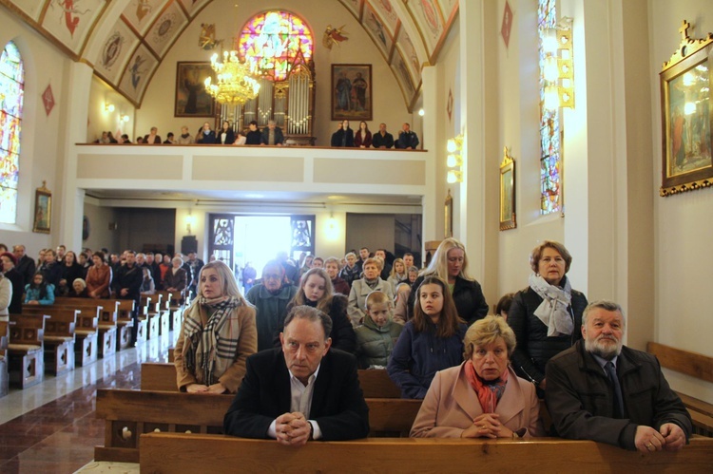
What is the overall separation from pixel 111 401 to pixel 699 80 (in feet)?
14.1

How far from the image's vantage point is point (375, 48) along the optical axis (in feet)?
59.4

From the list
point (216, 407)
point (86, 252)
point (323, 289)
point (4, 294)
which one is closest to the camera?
point (216, 407)

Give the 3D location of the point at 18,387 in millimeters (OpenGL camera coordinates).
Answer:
(-3669, -1631, -6215)

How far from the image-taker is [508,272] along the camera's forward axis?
810 centimetres

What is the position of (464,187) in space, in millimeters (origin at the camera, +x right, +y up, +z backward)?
(1651, 756, -8758)

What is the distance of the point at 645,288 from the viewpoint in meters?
4.52

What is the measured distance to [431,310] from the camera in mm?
3283

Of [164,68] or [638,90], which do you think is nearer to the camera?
[638,90]

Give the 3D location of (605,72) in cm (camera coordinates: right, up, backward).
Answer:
(201, 133, -464)

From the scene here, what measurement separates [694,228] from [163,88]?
1703cm

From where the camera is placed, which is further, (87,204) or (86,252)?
(87,204)

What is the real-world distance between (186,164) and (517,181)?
28.2 ft

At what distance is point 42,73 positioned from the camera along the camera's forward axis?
41.8 ft

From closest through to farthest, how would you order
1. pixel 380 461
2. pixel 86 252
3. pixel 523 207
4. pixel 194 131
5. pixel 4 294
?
1. pixel 380 461
2. pixel 4 294
3. pixel 523 207
4. pixel 86 252
5. pixel 194 131

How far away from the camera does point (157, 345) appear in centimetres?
958

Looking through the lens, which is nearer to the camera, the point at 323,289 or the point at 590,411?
the point at 590,411

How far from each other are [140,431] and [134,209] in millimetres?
16673

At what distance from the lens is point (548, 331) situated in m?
3.19

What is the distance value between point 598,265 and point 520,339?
160 cm

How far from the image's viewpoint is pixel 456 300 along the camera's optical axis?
4.10 metres

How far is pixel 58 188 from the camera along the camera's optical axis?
13383 millimetres

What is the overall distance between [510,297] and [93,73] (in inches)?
537
